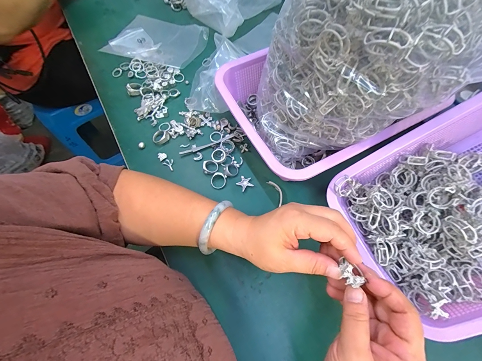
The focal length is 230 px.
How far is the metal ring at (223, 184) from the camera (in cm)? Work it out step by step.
Opposite edges: (218, 172), (218, 189)
True size ≈ 2.7 cm
Apparent size = 189 - 172 = 17 px
Distance from the camera = focal length * true size / apparent size = 230 * 2.7 / 17 = 36.5 cm
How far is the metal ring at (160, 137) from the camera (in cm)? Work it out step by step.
Opposite edges: (152, 137), (170, 137)
True size ≈ 3.0 cm
Apparent size = 170 - 152 = 18 px
Distance from the camera = focal length * true size / apparent size = 230 * 3.0 / 18 = 38.3 cm
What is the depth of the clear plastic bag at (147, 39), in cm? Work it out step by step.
Opposite edges: (99, 50), (208, 29)
True size ≈ 23.8 cm
Apparent size = sqrt((208 - 99)^2 + (50 - 29)^2) = 111 px
Distance from the camera = focal length * true size / apparent size = 230 * 23.8 / 111 = 49.3 cm
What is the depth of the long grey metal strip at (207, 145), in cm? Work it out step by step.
Opposite edges: (180, 154), (235, 135)
True size ≈ 9.8 cm
Apparent size = sqrt((235 - 180)^2 + (154 - 135)^2) = 58 px
Distance from the camera = focal length * true size / apparent size = 230 * 9.8 / 58 = 38.9 cm
